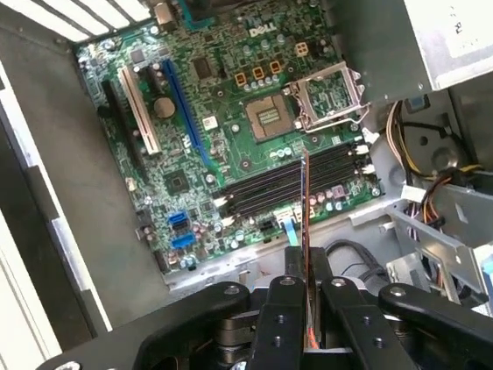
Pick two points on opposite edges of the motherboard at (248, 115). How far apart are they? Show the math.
Real size: about 25.2 cm
Opposite edges: (116, 162), (358, 77)
Size in the image = sqrt((358 - 116)^2 + (162 - 77)^2) = 256 px
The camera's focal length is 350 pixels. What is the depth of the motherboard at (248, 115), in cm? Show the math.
Depth = focal length * real size / size in the image = 350 * 25.2 / 256 = 34.5 cm
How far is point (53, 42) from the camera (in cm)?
30.6
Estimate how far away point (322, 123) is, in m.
0.35
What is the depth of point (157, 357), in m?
0.09
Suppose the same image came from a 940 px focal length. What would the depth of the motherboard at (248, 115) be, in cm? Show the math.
Depth = focal length * real size / size in the image = 940 * 25.2 / 256 = 92.5 cm
